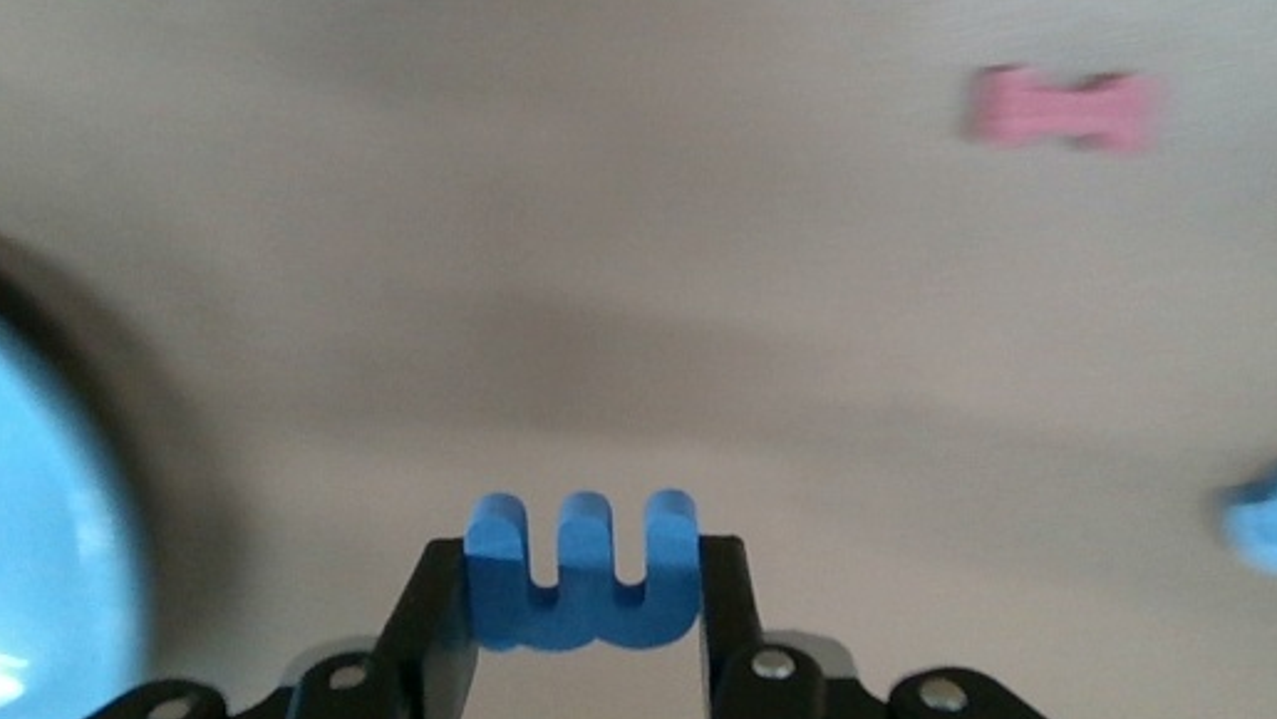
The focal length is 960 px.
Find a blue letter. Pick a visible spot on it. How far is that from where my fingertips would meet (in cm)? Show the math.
Where the fingertips would meet: pixel (584, 584), depth ≈ 16.4 cm
Blue letter: pixel (581, 571), depth ≈ 14.7 cm
Forward = object depth − fingertip depth = 14.7 − 16.4 = -1.7 cm
Right of the fingertips ≈ 0.1 cm
Down from the fingertips ≈ -0.8 cm
Total distance = √(forward² + right² + down²) = √((-1.7)² + 0.1² + (-0.8)²) = 1.9 cm
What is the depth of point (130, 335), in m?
0.253
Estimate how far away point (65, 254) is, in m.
0.248
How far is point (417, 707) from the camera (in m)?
0.122
